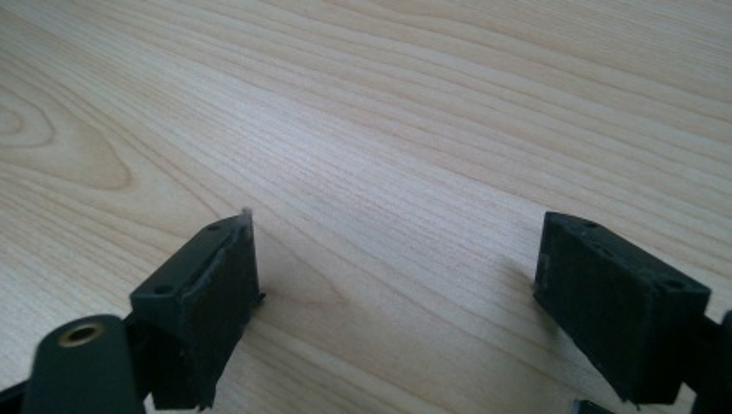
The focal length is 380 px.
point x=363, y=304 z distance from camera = 0.136 m
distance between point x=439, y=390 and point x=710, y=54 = 0.194 m
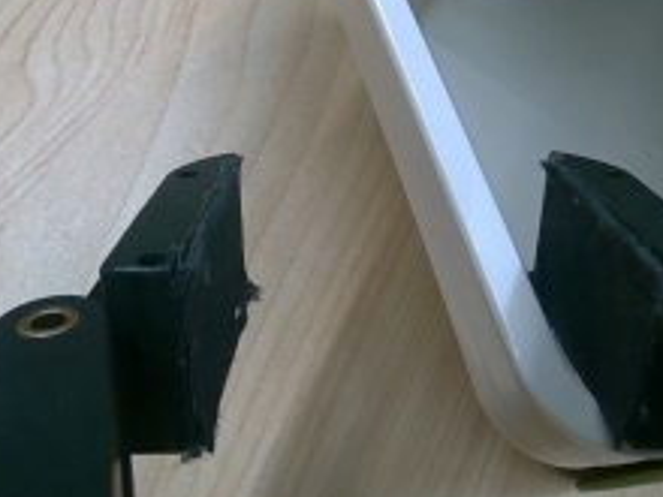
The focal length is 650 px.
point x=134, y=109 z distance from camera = 0.166 m
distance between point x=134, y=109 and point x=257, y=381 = 0.076 m
